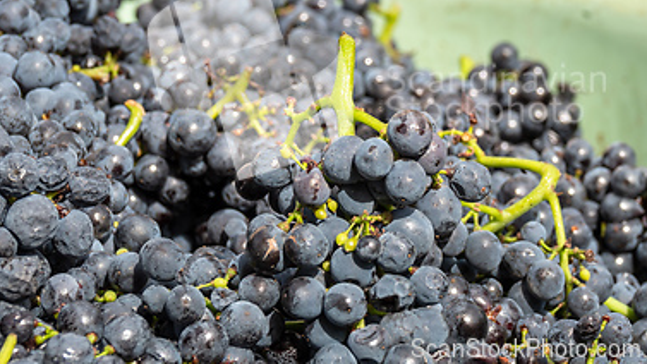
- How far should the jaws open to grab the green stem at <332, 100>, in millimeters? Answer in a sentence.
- From the image, the width of the green stem at <332, 100> is estimated at 16 mm.
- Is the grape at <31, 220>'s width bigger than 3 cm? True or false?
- False.
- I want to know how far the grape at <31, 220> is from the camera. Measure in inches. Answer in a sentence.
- From the lens, the grape at <31, 220> is about 13 in away.
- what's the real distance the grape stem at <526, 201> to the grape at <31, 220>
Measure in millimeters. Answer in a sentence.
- The vector from the grape stem at <526, 201> to the grape at <31, 220> has a length of 133 mm.
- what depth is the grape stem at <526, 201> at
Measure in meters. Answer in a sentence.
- The estimated depth of the grape stem at <526, 201> from the camera is 0.36 m.
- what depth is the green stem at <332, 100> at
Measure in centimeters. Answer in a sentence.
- From where the picture was taken, the green stem at <332, 100> is about 35 cm away.
